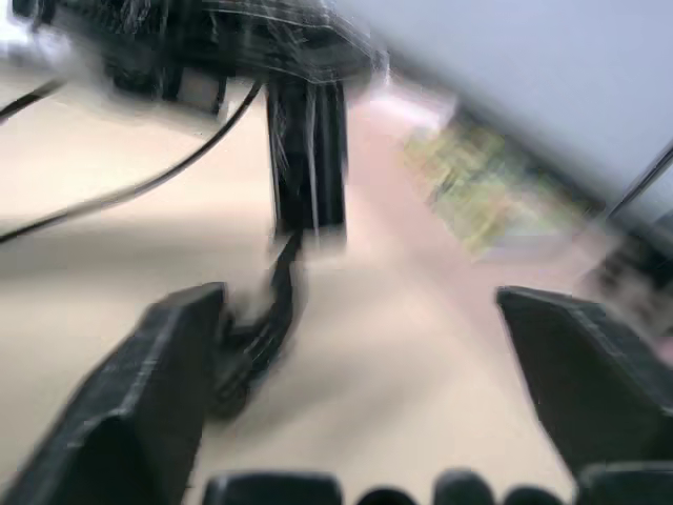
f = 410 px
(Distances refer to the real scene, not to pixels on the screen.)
Measured point to point, the spot at (x=603, y=369) and the spot at (x=476, y=233) are 45.5 centimetres apart.
The spot at (x=555, y=367) has a depth from the camera of 8.0 centimetres.
Of the spot at (x=572, y=368) and the spot at (x=403, y=283), the shallower in depth is the spot at (x=572, y=368).
